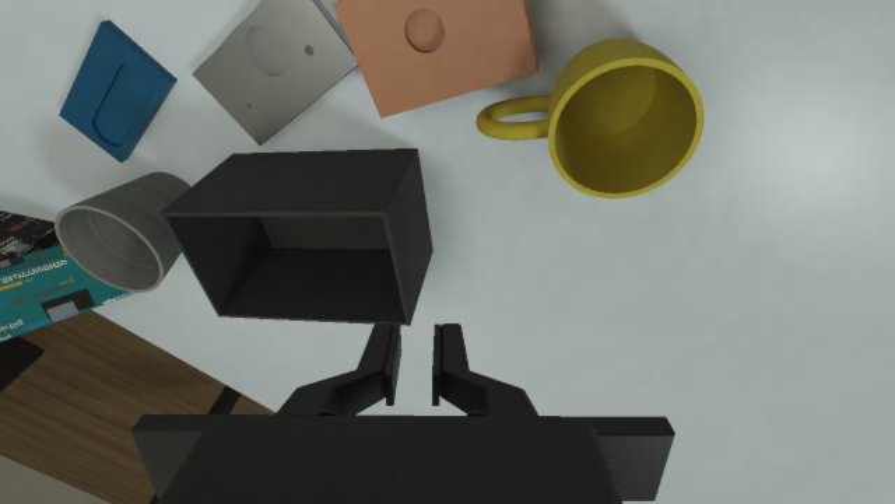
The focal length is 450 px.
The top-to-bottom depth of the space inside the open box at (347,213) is 0.086 m.
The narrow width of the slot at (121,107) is 0.026 m.
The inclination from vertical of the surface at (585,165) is 3°.
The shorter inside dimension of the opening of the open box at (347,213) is 0.089 m.
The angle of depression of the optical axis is 52°.
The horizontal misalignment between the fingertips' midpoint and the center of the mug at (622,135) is 0.085 m.
